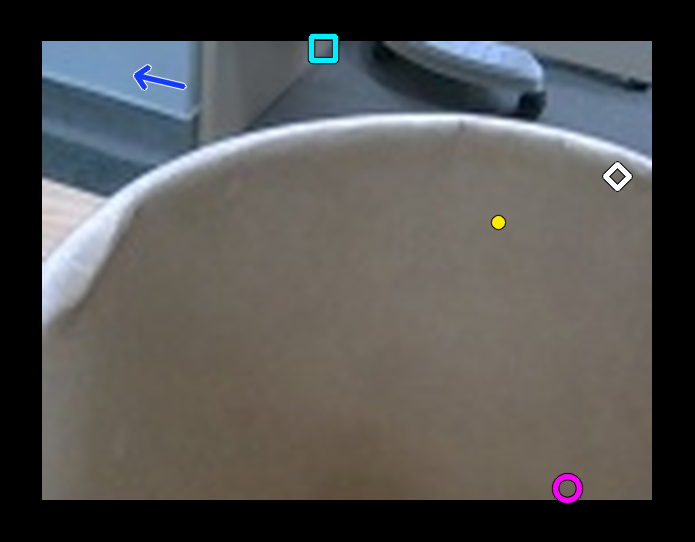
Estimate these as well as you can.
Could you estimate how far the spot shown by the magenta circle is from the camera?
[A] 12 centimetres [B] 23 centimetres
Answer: A
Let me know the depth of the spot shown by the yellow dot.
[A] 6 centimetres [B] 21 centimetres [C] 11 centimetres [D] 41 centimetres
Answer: C
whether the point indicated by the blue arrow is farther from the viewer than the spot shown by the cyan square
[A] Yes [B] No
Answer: B
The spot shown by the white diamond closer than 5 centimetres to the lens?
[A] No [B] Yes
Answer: A
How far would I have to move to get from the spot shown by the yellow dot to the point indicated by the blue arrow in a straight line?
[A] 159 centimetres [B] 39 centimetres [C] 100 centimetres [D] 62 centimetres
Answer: A
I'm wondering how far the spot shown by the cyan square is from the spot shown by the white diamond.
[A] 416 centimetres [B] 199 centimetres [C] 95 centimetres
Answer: B
